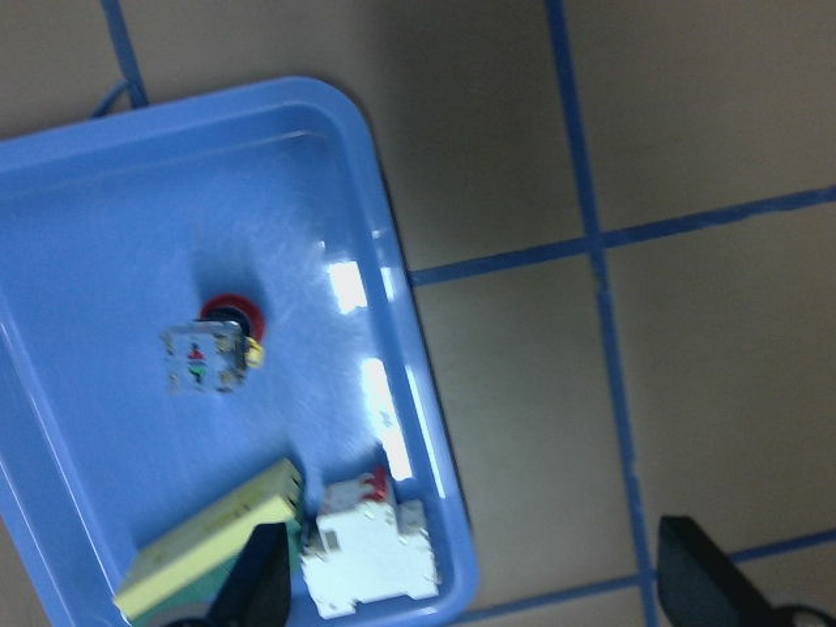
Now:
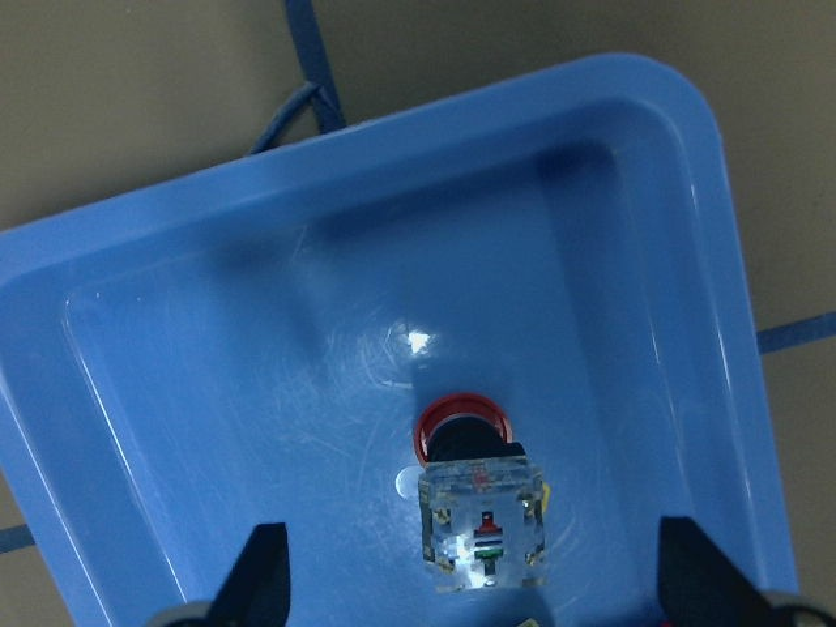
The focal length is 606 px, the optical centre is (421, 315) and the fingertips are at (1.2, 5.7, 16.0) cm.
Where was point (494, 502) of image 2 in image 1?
[198, 338]
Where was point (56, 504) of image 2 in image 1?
out of view
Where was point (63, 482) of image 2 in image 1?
out of view
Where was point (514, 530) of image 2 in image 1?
[210, 357]
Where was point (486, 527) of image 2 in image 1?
[194, 353]
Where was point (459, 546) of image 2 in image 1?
[179, 364]
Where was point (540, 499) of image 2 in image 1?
[238, 345]
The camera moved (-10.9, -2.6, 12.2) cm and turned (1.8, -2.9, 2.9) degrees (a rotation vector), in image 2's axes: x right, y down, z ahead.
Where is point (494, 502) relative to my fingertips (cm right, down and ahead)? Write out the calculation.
Match in image 1: (198, 338)
Lens distortion: small
Corrected for the turn = (198, 338) rotated by (-1.8, 2.9, -2.9) degrees = (234, 367)
Shift in x = 234 - 494 = -260 px
Pixels from centre = 234 - 421 = -187 px
Depth = (focal length * move right - pixels from centre * move ahead) / shift = (606 * (-10.9) - (-187) * 12.2) / (-260) = (-6605.4 - (-2281.4)) / (-260) = -4324 / (-260) = 16.6 cm
Right of the camera = (x - centre x) * depth / focal length = (494 - 421) * 16.6 / 606 = 2.0 cm
Down from the camera = (y - centre y) * depth / focal length = (502 - 315) * 16.6 / 606 = 5.1 cm
From the fingertips = (right, down, depth) - fingertips = (2.0, 5.1, 16.6) - (1.2, 5.7, 16.0) = (0.8, -0.6, 0.6) cm
Is that point where the fingertips would close? maybe
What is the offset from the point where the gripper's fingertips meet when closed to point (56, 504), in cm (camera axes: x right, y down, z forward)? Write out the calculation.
Match in image 1: out of view, so can't triangulate
Estimated depth ≈ 21.6 cm
Right of the camera = (x - centre x) * depth / focal length = (56 - 421) * 21.6 / 606 = -13.0 cm
Down from the camera = (y - centre y) * depth / focal length = (504 - 315) * 21.6 / 606 = 6.7 cm
From the fingertips = (right, down, depth) - fingertips = (-13.0, 6.7, 21.6) - (1.2, 5.7, 16.0) = (-14.2, 1.0, 5.6) cm
Is that point where the fingertips would close? no
